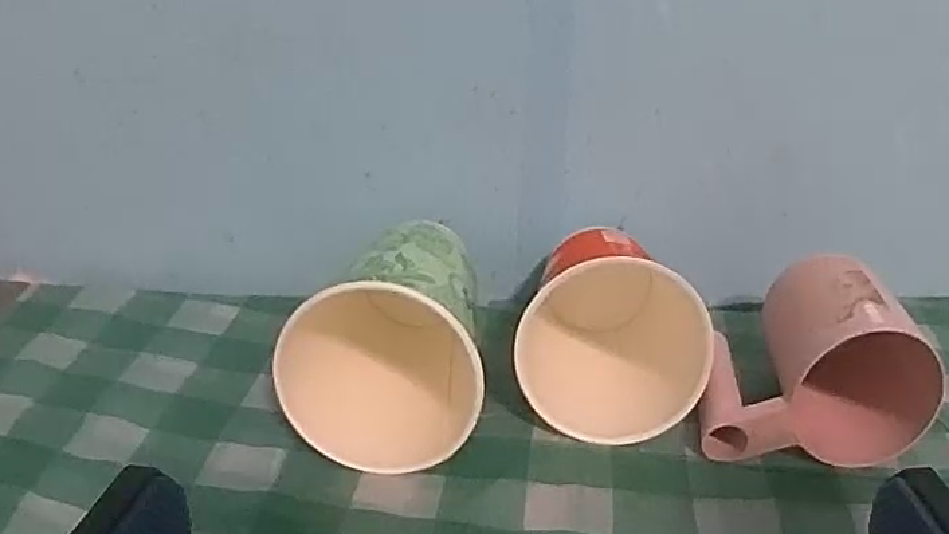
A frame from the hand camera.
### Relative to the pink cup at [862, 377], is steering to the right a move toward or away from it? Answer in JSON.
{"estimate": "toward"}

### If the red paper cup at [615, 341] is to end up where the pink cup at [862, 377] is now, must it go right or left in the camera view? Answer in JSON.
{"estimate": "right"}

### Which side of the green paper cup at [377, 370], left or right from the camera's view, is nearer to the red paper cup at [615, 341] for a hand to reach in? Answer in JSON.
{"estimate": "right"}

